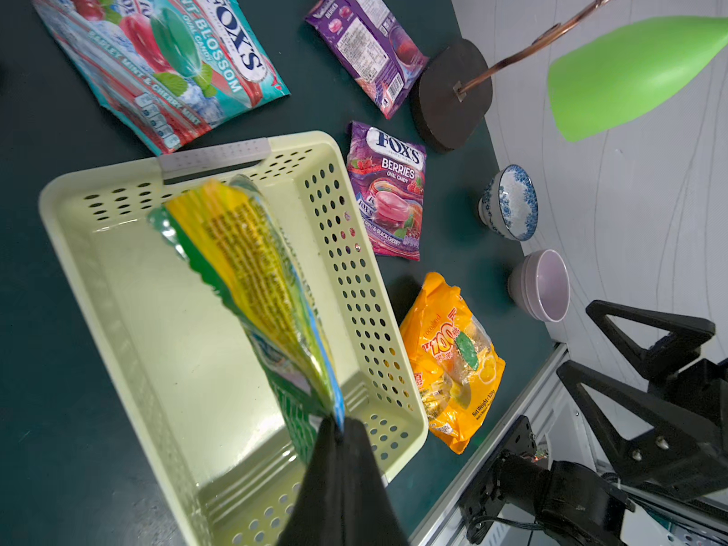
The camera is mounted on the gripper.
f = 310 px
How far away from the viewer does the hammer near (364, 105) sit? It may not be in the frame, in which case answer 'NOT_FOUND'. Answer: NOT_FOUND
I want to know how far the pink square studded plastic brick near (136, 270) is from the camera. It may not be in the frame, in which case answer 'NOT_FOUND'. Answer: NOT_FOUND
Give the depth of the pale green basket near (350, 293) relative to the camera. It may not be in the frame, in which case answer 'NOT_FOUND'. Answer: Approximately 32.0 centimeters.
